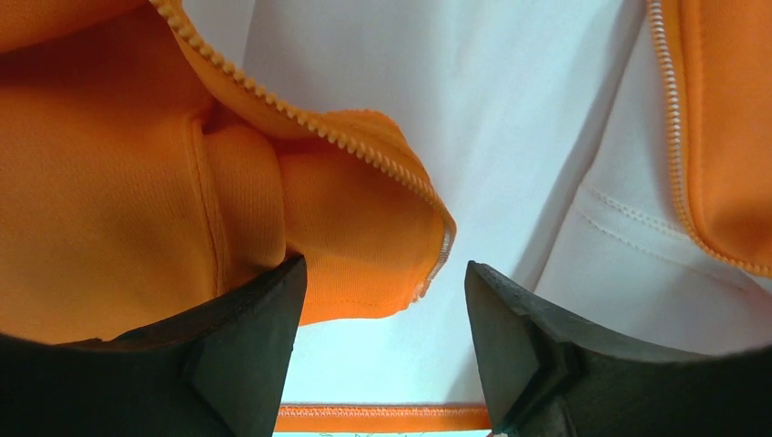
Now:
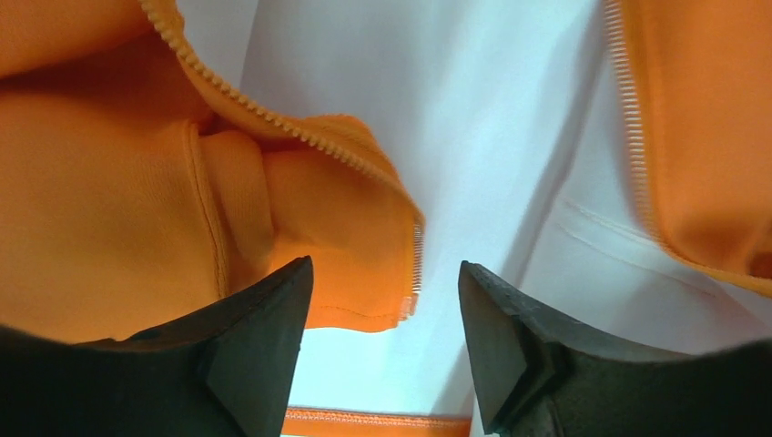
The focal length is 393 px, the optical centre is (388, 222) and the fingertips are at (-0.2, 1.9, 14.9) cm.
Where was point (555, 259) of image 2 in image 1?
[580, 250]
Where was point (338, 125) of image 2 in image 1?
[365, 122]
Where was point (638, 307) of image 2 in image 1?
[666, 301]
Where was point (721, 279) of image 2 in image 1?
[756, 274]
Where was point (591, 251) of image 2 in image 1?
[618, 243]
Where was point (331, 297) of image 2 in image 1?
[343, 290]
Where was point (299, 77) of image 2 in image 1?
[308, 60]
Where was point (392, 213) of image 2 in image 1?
[421, 216]
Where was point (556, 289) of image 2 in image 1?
[579, 281]
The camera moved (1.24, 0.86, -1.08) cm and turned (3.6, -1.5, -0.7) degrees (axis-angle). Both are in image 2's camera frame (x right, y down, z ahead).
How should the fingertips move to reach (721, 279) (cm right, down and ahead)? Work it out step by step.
In image 1: (756, 274)
Lens distortion: small
Without the rotation = (756, 274) rotated by (-3.6, 1.5, 0.7) degrees = (779, 306)
Shift in x = 779 − 721 = 58 px
Pixels from centre = 779 − 388 = 391 px
Depth = (focal length × move right − pixels from centre × move ahead) ÷ shift = (393 × 1.24 − 391 × (-1.08)) ÷ 58 = (487.32 − (-422.28)) ÷ 58 = 909.6 ÷ 58 = 15.7 cm
Right of the camera ≈ 13.5 cm
Down from the camera ≈ 2.3 cm
Offset = (right, down, depth) − fingertips = (13.5, 2.3, 15.7) − (-0.2, 1.9, 14.9) = (13.7, 0.4, 0.8) cm
Is that point where the fingertips would close? no
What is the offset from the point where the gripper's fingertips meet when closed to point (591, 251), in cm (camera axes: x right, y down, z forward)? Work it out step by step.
In image 1: (618, 243)
Lens distortion: small
Without the rotation = (618, 243) rotated by (-3.6, 1.5, 0.7) degrees = (633, 271)
Shift in x = 633 − 591 = 42 px
Pixels from centre = 633 − 388 = 245 px
Depth = (focal length × move right − pixels from centre × move ahead) ÷ shift = (393 × 1.24 − 245 × (-1.08)) ÷ 42 = (487.32 − (-264.6)) ÷ 42 = 751.92 ÷ 42 = 17.9 cm
Right of the camera = (x − centre x) × depth ÷ focal length = (591 − 388) × 17.9 ÷ 393 = 9.2 cm
Down from the camera = (y − centre y) × depth ÷ focal length = (251 − 222) × 17.9 ÷ 393 = 1.3 cm
Offset = (right, down, depth) − fingertips = (9.2, 1.3, 17.9) − (-0.2, 1.9, 14.9) = (9.4, -0.6, 3.0) cm
Is that point where the fingertips would close? no
